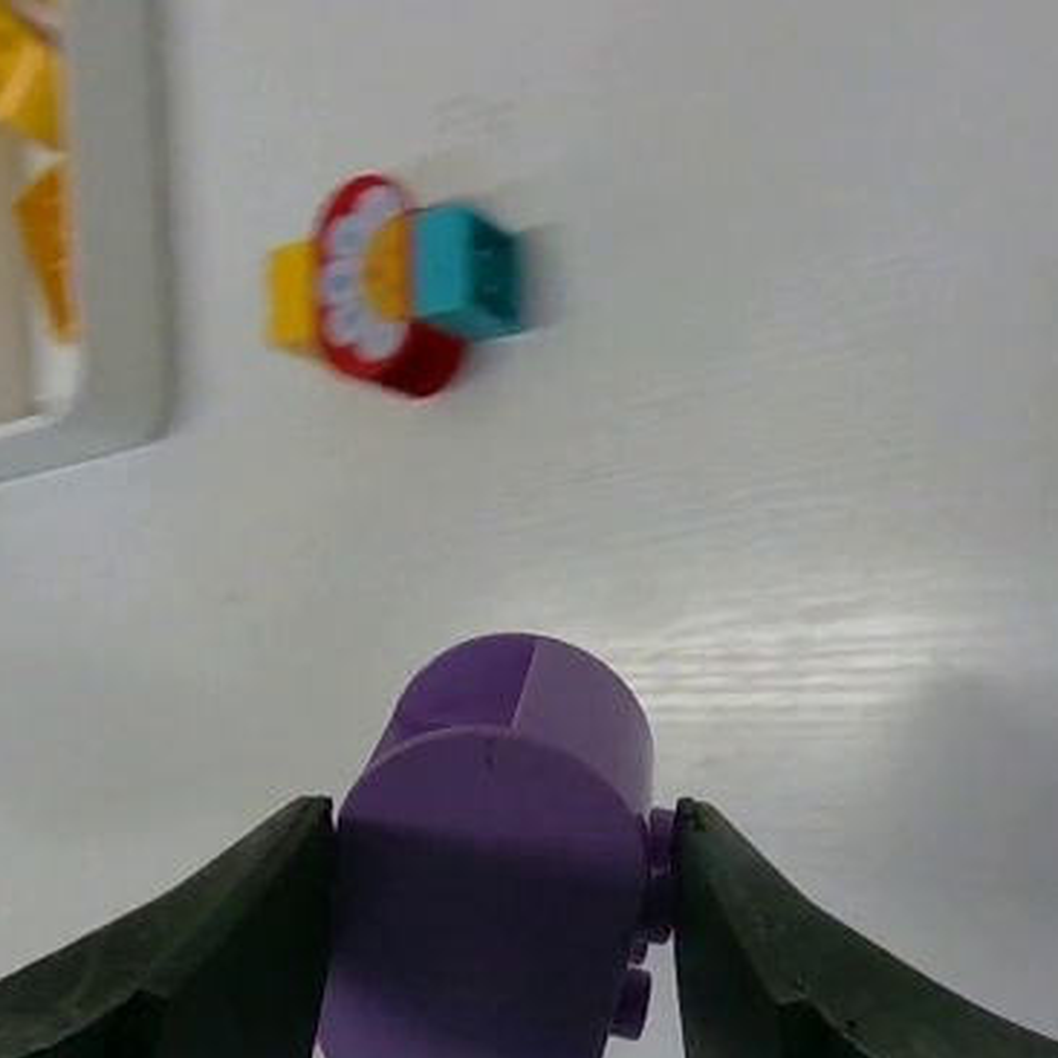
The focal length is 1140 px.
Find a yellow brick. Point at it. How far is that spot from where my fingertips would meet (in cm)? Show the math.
Where the fingertips would meet: pixel (500, 831), depth ≈ 14.9 cm
Yellow brick: pixel (293, 261), depth ≈ 36.1 cm
Forward = object depth − fingertip depth = 36.1 − 14.9 = 21.2 cm
Right of the fingertips ≈ -7.5 cm
Down from the fingertips ≈ -15.5 cm
Straight-line distance = √(forward² + right² + down²) = √(21.2² + (-7.5)² + (-15.5)²) = 27.3 cm
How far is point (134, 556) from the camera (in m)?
0.439
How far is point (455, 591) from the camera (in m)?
0.369
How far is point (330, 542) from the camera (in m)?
0.393
